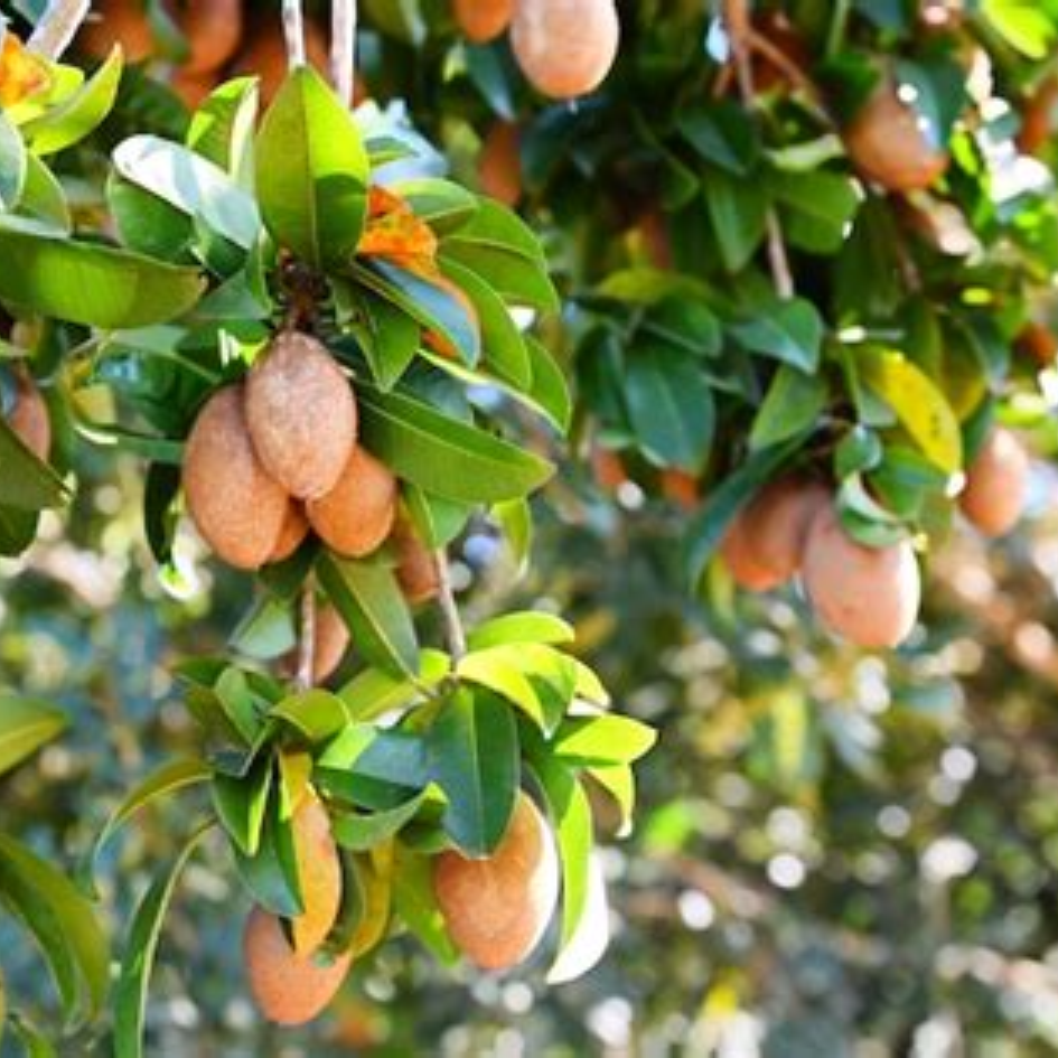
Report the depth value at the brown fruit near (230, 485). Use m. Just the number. 1.4
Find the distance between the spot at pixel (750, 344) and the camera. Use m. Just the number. 1.8
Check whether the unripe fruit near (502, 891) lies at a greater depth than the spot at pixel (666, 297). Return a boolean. False
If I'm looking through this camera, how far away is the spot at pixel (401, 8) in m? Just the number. 1.9
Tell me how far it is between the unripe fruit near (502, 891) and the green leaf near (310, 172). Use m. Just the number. 0.3
